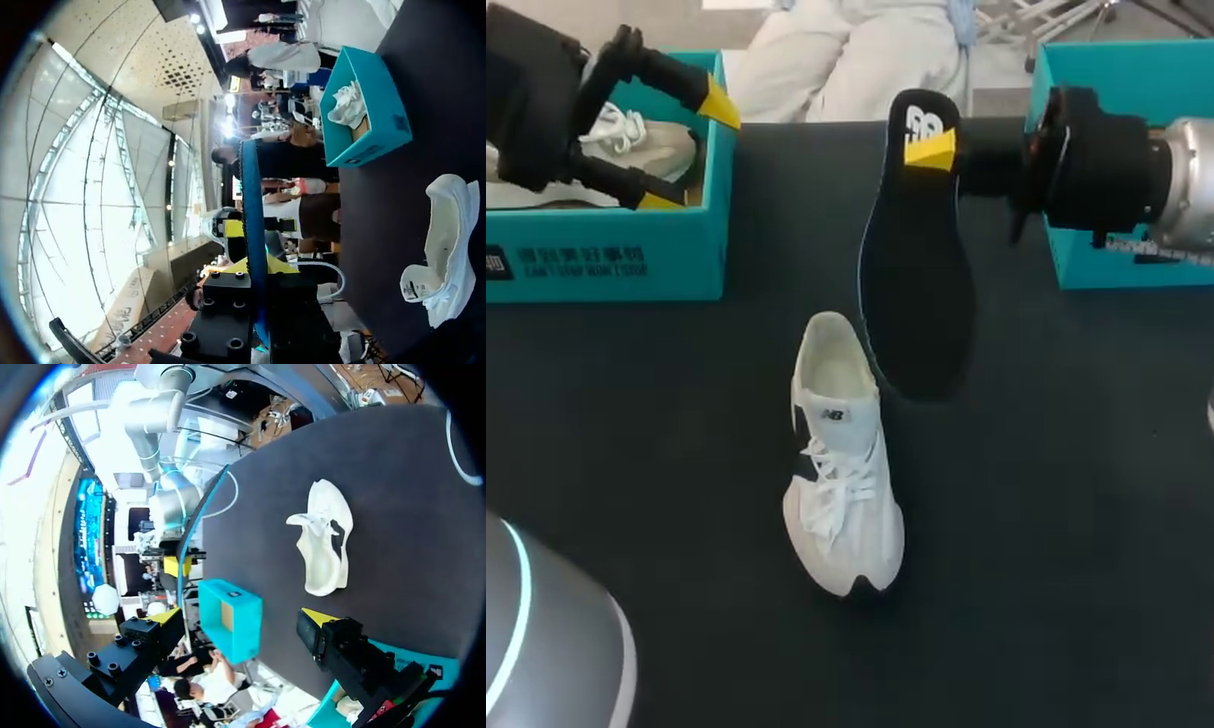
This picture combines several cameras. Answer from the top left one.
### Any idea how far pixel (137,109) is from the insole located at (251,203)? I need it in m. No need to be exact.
6.3 m

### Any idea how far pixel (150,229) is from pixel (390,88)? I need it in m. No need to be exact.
5.8 m

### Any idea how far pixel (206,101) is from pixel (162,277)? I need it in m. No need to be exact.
6.3 m

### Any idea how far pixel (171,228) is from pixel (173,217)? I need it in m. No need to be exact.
0.4 m

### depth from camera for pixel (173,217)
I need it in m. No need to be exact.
5.7 m

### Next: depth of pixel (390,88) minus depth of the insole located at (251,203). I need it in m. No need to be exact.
0.2 m

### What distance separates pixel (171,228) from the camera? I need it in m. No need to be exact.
5.5 m

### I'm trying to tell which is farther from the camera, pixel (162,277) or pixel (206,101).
pixel (206,101)

